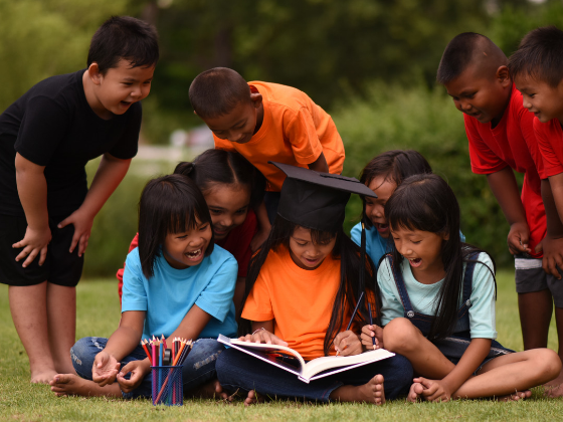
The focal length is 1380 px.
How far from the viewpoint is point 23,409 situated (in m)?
5.61

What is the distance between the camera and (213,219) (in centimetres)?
731

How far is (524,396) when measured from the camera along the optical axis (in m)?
6.16

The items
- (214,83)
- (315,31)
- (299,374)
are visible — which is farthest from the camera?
(315,31)

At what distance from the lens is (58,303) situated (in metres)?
7.87

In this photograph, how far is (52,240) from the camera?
7762 millimetres

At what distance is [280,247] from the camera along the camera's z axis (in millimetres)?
6983

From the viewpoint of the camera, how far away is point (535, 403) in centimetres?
588

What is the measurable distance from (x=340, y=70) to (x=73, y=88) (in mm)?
39829

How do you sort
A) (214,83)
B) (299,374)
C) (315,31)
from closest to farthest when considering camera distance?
(299,374) → (214,83) → (315,31)

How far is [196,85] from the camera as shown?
7.06 metres

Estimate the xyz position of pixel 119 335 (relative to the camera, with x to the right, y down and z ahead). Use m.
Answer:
(-0.74, 0.57, 6.33)

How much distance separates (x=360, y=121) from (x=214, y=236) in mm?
12657

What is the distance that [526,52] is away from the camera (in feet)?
20.5

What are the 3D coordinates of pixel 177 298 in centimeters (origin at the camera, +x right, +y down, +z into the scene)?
(-51, 43, 673)

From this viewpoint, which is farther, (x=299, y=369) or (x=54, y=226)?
(x=54, y=226)

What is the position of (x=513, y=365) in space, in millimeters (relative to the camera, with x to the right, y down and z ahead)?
(1042, 694, 6175)

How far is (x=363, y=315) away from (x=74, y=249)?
6.59ft

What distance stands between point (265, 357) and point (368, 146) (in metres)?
11.4

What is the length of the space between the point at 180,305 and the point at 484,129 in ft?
6.23

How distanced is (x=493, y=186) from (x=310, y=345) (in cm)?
182

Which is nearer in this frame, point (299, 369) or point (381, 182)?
point (299, 369)

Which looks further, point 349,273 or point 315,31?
point 315,31
